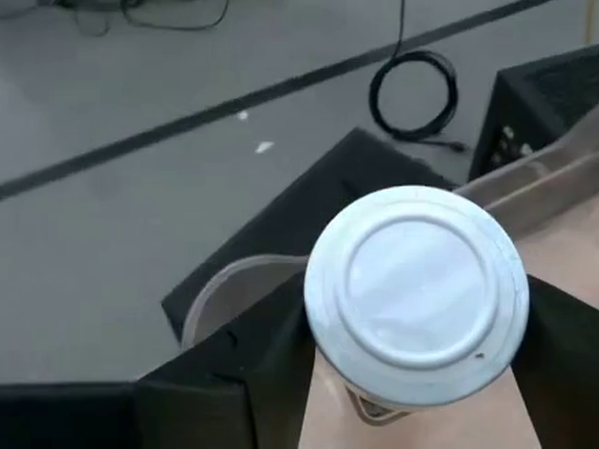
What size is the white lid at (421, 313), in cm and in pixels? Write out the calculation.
True size ≈ 4.6 cm
Edge pixels: (381, 191), (451, 401)
Size in pixels = √((451 - 381)² + (401 - 191)²) = 221 px
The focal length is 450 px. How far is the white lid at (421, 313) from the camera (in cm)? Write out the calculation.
Depth = focal length · true size / size in pixels = 450 · 4.6 / 221 = 9.4 cm
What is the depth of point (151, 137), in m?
1.491
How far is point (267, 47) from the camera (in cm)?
176.5
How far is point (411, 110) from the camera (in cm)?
147.7
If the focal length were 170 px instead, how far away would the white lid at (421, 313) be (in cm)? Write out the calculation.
Depth = focal length · true size / size in pixels = 170 · 4.6 / 221 = 3.5 cm
